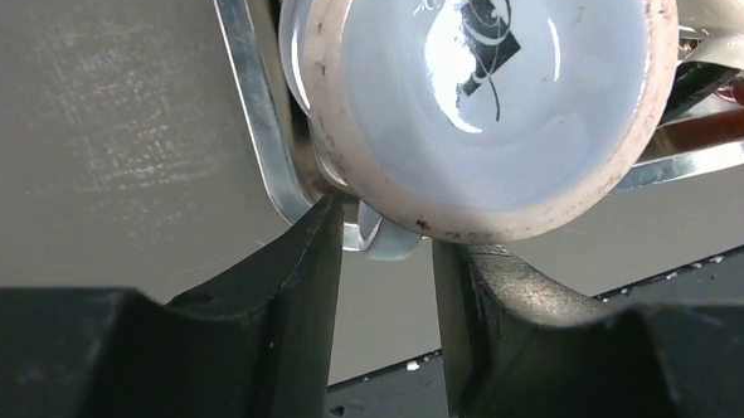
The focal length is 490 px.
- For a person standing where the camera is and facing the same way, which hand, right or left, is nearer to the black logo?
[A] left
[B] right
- [B] right
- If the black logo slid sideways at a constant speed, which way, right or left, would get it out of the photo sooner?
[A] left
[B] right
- [B] right
